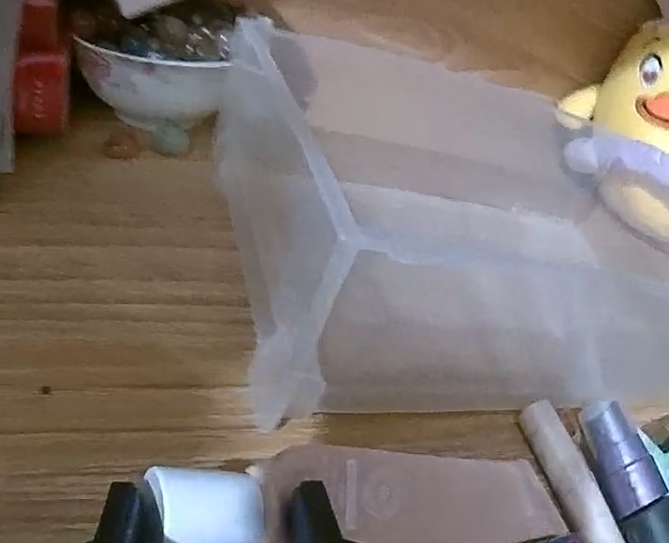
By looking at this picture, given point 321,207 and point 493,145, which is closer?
point 321,207

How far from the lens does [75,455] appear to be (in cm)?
14.6

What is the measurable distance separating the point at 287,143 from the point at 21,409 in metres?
0.114

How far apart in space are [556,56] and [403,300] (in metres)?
0.385

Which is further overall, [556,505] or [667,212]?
[667,212]

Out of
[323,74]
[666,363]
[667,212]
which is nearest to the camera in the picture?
[666,363]

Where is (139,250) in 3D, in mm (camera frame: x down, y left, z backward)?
(-10, 77, -222)

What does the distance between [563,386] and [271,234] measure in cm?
12.9

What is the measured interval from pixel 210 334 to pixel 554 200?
0.263 metres

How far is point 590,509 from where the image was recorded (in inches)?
6.91

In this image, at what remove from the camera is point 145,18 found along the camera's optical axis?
25.4cm

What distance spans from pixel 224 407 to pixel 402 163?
0.186 m

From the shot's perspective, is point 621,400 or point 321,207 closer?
point 321,207

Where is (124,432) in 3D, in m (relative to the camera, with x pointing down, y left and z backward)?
(0.047, 0.062, -0.158)

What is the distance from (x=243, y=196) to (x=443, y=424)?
11.7cm

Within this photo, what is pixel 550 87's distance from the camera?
0.456 metres

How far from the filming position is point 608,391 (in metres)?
0.231

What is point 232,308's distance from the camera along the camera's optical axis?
213 mm

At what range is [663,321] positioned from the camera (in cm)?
19.6

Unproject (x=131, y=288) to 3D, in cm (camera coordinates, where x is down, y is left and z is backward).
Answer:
(0.5, 7.5, -20.4)

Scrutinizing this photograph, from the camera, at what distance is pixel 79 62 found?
26.0cm

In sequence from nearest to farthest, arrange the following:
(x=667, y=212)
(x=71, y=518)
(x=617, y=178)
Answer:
(x=71, y=518), (x=667, y=212), (x=617, y=178)

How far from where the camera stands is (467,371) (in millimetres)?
187
